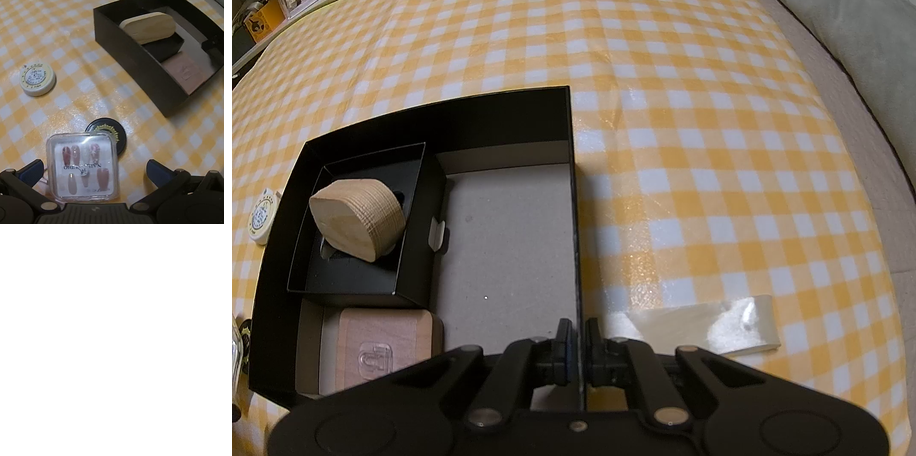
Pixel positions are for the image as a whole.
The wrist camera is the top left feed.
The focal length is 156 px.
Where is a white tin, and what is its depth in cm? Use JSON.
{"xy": [37, 79], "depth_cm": 19.7}
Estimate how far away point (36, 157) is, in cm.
18.2
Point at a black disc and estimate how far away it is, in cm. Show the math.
Location: (121, 138)
Endpoints: (94, 120), (125, 144)
Size in the image = sqrt((125 - 94)^2 + (144 - 120)^2) = 39 px
Physical size: about 4.5 cm
Distance = focal length * physical size / size in the image = 156 * 4.5 / 39 = 18.0 cm
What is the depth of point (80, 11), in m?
0.252
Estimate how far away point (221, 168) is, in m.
0.174
